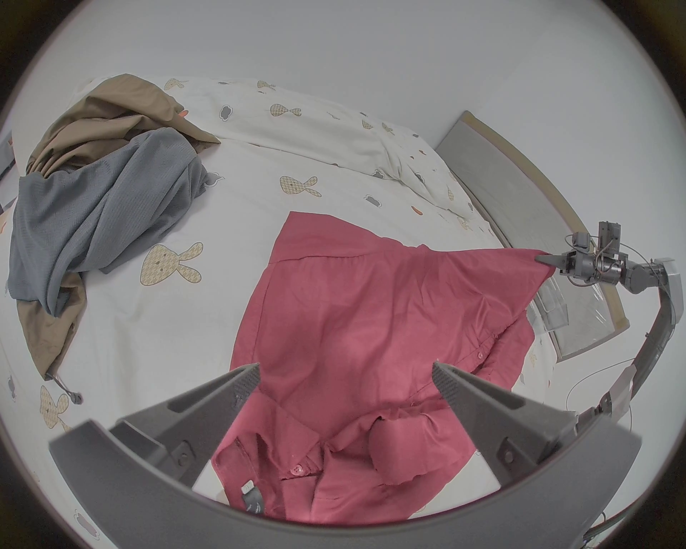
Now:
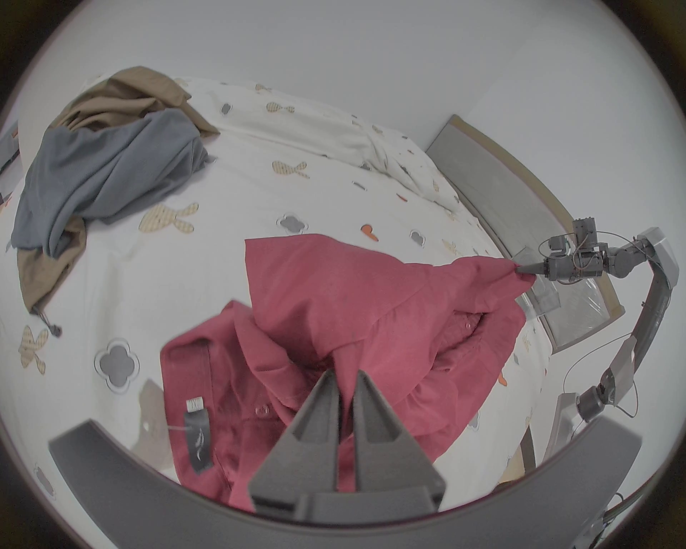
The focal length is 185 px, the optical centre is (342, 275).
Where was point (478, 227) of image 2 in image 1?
[489, 233]
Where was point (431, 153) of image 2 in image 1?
[442, 152]
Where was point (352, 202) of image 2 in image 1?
[368, 224]
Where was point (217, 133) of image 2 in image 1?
[216, 143]
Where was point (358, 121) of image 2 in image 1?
[367, 120]
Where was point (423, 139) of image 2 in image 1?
[433, 136]
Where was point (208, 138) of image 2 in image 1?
[207, 151]
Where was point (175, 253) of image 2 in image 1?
[184, 310]
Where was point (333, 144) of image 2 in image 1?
[344, 151]
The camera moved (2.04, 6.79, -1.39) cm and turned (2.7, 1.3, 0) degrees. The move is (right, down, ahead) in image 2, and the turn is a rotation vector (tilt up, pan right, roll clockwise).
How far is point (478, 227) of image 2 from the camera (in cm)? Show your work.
Match in image 1: (489, 233)
Lens distortion: too large to triangulate
Depth ≈ 79.5 cm
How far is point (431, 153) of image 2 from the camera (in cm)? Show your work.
Match in image 1: (442, 152)
Lens distortion: too large to triangulate
Depth ≈ 110.6 cm
